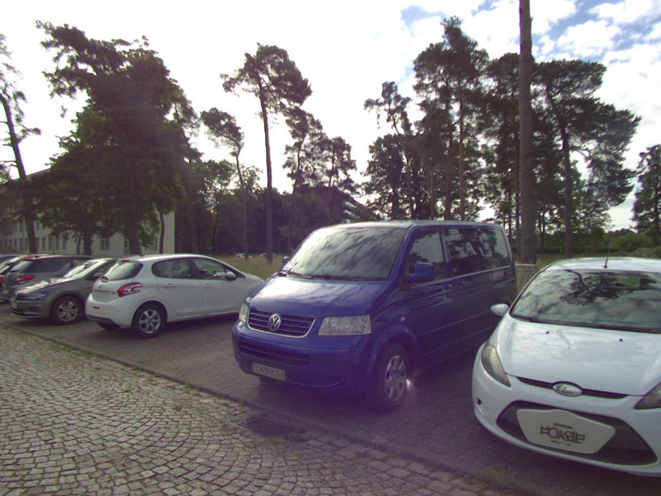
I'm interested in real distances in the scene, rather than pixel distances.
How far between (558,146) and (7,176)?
46649 millimetres

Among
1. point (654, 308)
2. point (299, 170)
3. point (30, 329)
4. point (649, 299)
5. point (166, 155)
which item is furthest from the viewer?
point (299, 170)

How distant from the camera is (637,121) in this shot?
1569 inches

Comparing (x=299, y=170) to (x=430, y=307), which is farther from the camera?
(x=299, y=170)

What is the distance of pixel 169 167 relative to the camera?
26.3 metres

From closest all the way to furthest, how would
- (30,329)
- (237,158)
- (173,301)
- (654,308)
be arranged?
(654,308)
(173,301)
(30,329)
(237,158)

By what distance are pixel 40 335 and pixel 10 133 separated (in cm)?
3736

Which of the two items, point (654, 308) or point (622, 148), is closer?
point (654, 308)

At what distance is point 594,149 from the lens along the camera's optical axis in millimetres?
45028

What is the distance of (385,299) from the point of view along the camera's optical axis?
4554 millimetres

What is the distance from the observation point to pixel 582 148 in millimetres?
45738

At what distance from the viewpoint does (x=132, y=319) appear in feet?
26.8

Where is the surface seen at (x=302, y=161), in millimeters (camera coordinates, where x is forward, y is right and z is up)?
(70189, -4202, 12495)

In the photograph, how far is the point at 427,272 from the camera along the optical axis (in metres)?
4.86

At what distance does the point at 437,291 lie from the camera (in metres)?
5.28

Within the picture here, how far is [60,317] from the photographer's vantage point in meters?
9.91

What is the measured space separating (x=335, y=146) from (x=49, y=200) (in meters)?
44.0

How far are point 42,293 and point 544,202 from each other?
55683 mm

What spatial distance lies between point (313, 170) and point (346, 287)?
62853mm

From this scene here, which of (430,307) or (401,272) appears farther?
(401,272)

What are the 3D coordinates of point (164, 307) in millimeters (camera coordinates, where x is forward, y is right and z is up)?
(8620, -3082, -1064)

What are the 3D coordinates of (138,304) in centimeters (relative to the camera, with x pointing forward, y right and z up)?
(825, -341, -98)

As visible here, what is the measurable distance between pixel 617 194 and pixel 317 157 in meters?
36.8
